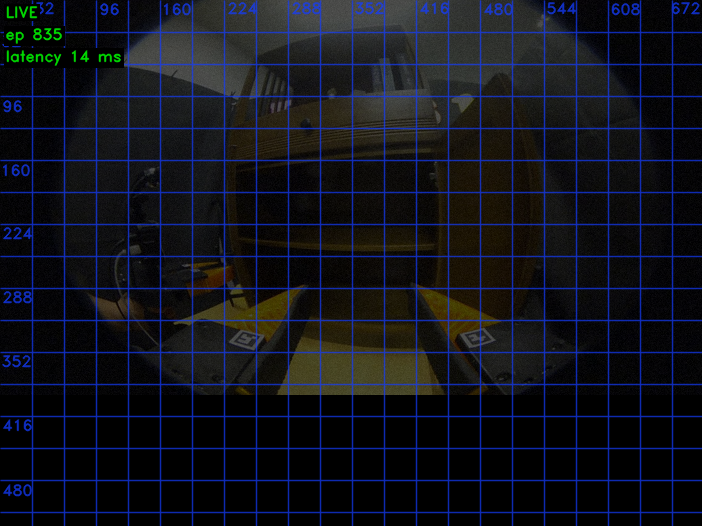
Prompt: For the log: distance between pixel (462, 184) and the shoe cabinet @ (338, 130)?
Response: ~30.5 cm

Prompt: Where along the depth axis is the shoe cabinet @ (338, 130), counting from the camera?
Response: ~42.7 cm

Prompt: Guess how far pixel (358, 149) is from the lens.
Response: ~41.8 cm

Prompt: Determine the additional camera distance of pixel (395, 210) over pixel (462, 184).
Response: ~53.1 cm

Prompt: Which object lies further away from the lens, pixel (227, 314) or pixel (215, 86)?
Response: pixel (215, 86)

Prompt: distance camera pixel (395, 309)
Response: ~54.1 cm

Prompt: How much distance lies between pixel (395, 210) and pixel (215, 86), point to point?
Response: ~170.5 cm

